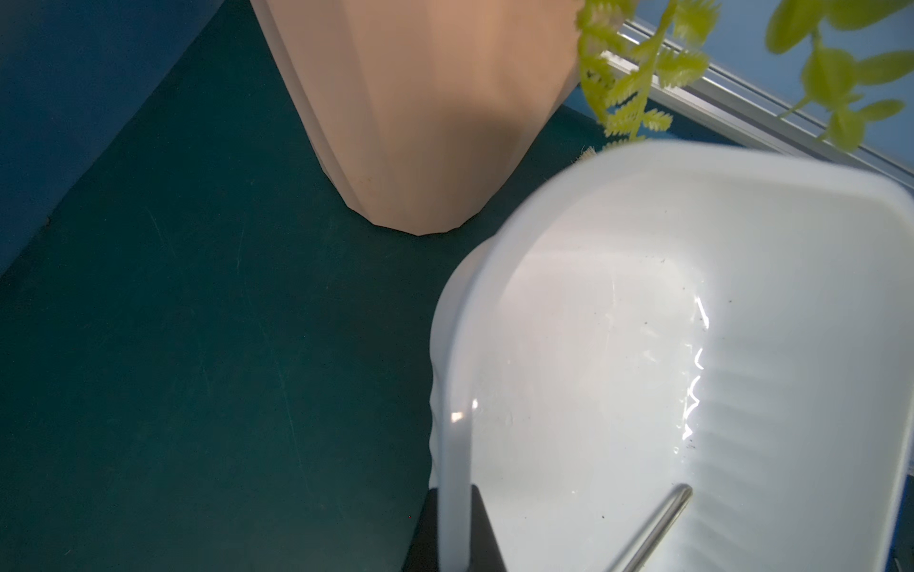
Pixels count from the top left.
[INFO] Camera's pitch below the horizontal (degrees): 67
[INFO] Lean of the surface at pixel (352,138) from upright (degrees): 4
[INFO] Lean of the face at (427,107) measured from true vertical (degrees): 3
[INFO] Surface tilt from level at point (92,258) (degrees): 0
